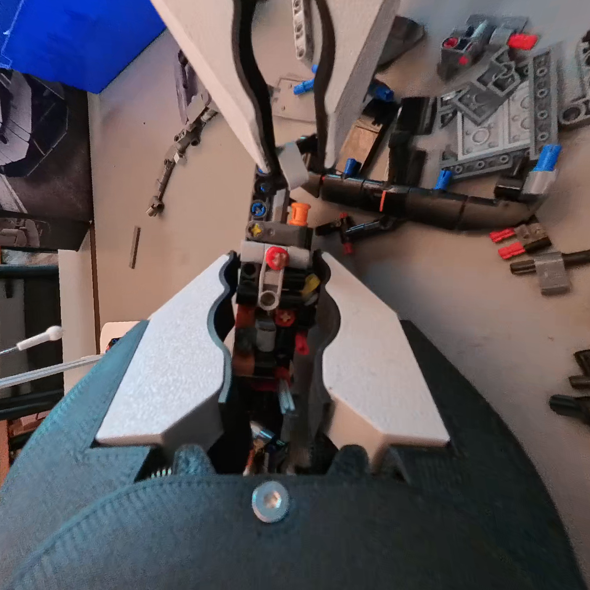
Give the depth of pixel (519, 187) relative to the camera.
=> I'd say 117 millimeters.
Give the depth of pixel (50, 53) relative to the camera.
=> I'd say 300 millimeters.
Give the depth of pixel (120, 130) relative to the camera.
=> I'd say 353 millimeters.
